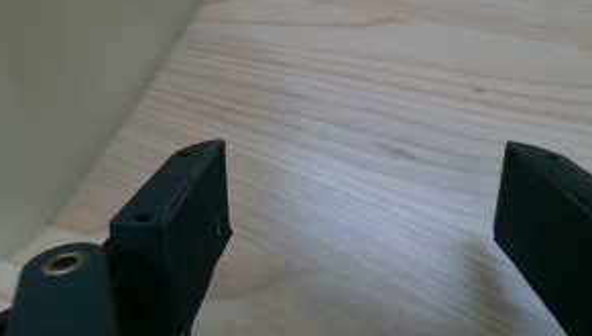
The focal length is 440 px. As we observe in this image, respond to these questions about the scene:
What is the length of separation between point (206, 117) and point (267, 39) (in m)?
0.039

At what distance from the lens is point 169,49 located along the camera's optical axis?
0.166 metres

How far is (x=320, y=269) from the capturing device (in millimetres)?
119

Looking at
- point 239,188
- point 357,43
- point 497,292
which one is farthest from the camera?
point 357,43

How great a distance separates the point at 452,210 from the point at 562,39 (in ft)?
0.249

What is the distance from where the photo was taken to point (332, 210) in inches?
4.97

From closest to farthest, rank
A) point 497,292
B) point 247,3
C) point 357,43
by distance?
point 497,292
point 357,43
point 247,3

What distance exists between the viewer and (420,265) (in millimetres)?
115

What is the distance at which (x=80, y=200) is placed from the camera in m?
0.143

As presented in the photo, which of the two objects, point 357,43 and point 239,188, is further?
point 357,43

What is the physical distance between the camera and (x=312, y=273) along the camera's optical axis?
11.9 centimetres

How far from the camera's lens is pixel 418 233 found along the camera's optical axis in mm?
119

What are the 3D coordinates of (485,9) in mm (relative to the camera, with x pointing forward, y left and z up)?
(154, -69, 58)

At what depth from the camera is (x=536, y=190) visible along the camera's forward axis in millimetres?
77

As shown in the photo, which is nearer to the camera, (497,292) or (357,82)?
(497,292)

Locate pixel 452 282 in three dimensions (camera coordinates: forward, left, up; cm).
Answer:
(11.1, -4.0, -2.9)

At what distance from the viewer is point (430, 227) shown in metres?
0.119

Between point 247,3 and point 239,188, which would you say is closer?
point 239,188

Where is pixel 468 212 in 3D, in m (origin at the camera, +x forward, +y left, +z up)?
(0.119, -0.047, -0.012)

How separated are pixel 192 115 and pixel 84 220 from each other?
0.046m

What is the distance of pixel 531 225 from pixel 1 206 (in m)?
0.109

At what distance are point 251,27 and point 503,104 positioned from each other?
96 millimetres
